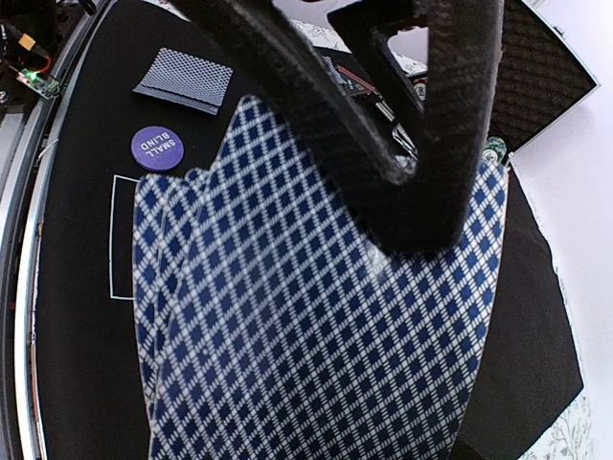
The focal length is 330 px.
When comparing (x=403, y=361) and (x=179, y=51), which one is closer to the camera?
(x=403, y=361)

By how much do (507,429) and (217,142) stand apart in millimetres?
443

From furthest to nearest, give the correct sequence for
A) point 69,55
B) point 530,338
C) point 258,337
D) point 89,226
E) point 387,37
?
1. point 530,338
2. point 69,55
3. point 89,226
4. point 387,37
5. point 258,337

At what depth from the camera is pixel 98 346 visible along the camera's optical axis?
16.7 centimetres

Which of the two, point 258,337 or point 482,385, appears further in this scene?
point 482,385

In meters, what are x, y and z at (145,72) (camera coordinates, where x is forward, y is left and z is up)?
(0.275, 0.164, 0.156)

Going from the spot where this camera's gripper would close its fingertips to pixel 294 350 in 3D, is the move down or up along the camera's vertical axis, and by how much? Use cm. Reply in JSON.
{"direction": "up", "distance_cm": 3.1}

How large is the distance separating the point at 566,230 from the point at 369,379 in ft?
2.000

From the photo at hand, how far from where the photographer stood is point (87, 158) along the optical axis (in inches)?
8.24

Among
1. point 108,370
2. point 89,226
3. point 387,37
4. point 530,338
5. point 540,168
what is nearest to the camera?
point 387,37

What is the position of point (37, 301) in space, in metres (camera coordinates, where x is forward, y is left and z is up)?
(0.153, 0.170, -0.046)

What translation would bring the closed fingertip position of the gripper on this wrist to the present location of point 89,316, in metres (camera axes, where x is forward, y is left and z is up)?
(0.077, 0.141, -0.004)

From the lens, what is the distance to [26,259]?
0.619ft

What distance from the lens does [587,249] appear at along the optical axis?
42.2 cm

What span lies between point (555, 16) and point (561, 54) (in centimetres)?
21.6

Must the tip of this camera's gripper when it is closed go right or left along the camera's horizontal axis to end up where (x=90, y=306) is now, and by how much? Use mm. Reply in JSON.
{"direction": "left", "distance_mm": 141}

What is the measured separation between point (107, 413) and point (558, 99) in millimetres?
641

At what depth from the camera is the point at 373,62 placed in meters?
0.106

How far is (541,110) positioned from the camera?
0.407m

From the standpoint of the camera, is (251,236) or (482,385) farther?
(482,385)

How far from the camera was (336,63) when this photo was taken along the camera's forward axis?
41.7 centimetres

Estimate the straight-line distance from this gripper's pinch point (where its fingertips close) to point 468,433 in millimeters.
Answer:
280

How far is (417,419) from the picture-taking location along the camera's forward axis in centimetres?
5.3

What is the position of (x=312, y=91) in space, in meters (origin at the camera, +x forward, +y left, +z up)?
(0.051, -0.001, 0.022)

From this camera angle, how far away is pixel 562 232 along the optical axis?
18.47 inches

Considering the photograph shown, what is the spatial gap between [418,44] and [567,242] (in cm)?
48.0

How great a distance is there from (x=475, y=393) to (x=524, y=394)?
0.107m
